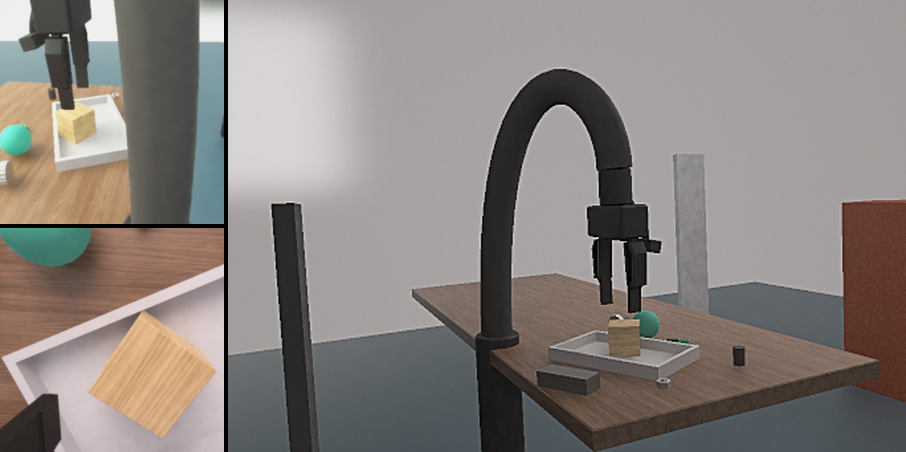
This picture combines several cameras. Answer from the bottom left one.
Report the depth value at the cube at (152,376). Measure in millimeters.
129 mm.
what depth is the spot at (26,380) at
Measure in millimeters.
186 mm.
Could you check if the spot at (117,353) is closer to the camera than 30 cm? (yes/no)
Yes.
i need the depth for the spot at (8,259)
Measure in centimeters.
19 cm.
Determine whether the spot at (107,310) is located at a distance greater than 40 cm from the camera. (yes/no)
No.
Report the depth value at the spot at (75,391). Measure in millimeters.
202 mm.
